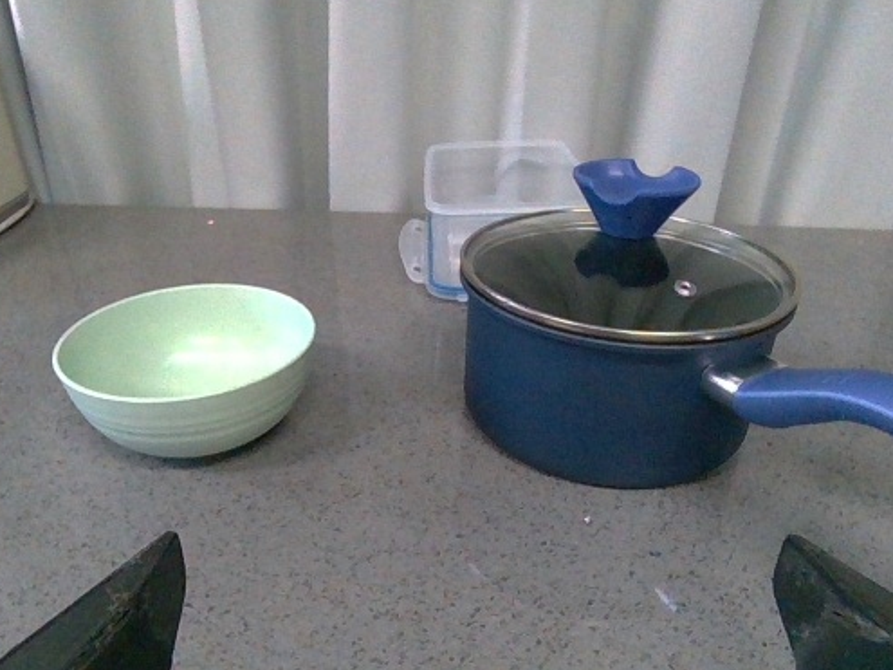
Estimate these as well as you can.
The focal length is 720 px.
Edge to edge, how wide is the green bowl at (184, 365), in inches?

4.9 inches, roughly.

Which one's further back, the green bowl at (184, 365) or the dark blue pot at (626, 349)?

The green bowl is more distant.

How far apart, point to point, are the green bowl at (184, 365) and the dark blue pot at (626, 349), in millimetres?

roughly 262 millimetres

